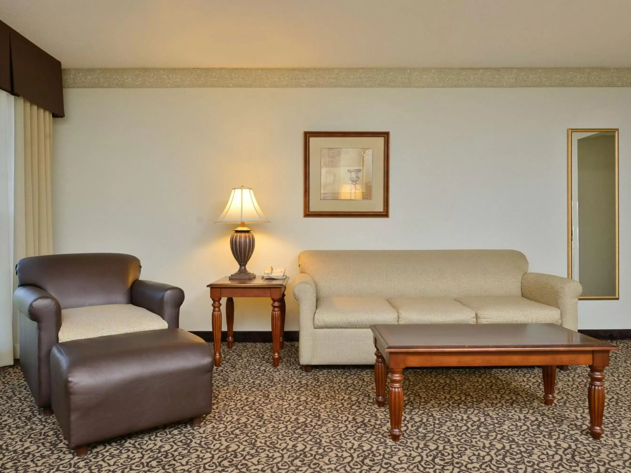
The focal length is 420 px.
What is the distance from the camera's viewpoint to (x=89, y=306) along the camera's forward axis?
9.32ft

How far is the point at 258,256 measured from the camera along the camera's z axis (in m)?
4.12

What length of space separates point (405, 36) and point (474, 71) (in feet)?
3.69

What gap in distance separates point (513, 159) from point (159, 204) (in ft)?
11.6

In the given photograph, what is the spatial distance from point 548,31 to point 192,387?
3639 mm

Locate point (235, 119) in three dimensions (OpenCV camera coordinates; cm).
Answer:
(-79, -115, 411)

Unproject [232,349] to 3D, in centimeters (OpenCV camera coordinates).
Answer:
(-76, 104, 380)

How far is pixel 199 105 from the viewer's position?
161 inches

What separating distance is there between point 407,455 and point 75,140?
4.00 meters

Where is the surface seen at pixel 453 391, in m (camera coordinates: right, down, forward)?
(0.92, 1.03, 2.77)

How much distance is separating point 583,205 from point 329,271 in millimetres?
2639

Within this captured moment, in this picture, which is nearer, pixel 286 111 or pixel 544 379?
pixel 544 379

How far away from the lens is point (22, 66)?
3.35 m

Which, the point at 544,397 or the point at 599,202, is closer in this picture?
the point at 544,397

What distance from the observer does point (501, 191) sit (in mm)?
4159

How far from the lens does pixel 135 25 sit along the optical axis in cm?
314

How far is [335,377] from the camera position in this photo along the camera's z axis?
3.06 meters

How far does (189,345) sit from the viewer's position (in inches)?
87.2

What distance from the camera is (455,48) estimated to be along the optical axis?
362cm

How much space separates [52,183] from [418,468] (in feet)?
13.2
